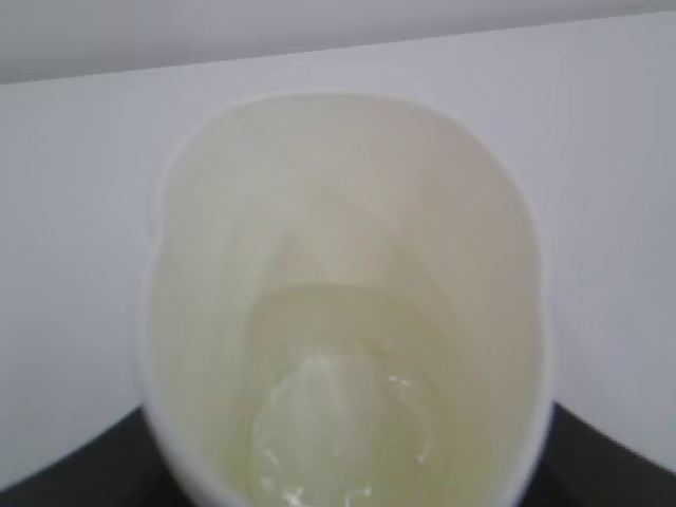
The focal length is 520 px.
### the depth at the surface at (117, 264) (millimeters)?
The camera is 195 millimeters from the surface at (117, 264).

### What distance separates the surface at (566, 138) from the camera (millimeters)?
262 millimeters, roughly.

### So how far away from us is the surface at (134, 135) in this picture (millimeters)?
It's roughly 263 millimeters from the lens.

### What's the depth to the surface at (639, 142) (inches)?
Maybe 10.3 inches.

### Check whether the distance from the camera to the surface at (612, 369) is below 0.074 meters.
No

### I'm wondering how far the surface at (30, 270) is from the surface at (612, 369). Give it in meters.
Looks like 0.202 meters.

